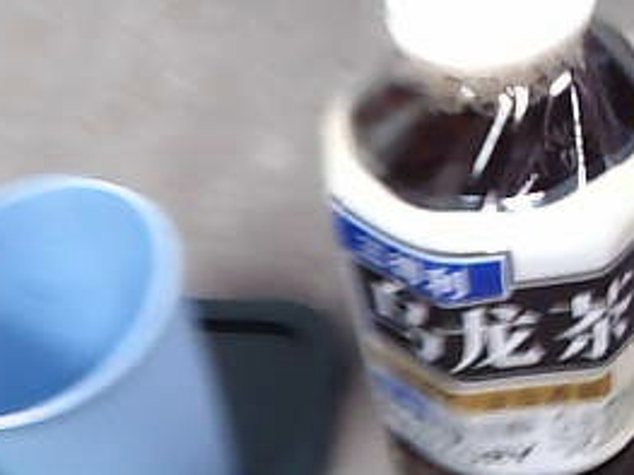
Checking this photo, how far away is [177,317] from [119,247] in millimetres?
43

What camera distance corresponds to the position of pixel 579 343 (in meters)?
0.194

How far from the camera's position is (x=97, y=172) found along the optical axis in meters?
0.472

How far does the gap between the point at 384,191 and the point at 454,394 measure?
0.151 ft

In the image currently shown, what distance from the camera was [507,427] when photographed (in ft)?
0.698

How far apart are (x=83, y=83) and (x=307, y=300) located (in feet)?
0.607

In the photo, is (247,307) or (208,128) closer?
(247,307)

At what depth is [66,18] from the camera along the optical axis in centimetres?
55.5

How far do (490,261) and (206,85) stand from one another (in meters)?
0.335

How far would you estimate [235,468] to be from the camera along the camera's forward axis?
0.351 m

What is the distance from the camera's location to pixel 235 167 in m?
0.456

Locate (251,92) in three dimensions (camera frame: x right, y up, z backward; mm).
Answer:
(-29, 64, -487)

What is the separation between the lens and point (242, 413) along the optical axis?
0.369 meters

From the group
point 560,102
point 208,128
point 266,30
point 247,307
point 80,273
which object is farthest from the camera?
point 266,30

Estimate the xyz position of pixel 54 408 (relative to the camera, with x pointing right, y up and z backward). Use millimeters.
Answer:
(-61, -40, -246)

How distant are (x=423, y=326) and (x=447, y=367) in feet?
0.038

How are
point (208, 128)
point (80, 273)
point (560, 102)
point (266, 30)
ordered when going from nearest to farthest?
point (560, 102) < point (80, 273) < point (208, 128) < point (266, 30)

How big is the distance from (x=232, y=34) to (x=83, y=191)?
235 millimetres

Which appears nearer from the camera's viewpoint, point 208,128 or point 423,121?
point 423,121

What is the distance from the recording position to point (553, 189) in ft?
0.576

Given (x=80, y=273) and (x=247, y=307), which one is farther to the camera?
(x=247, y=307)

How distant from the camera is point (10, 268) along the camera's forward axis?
0.310 meters

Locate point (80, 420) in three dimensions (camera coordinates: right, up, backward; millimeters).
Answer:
(-56, -43, -252)
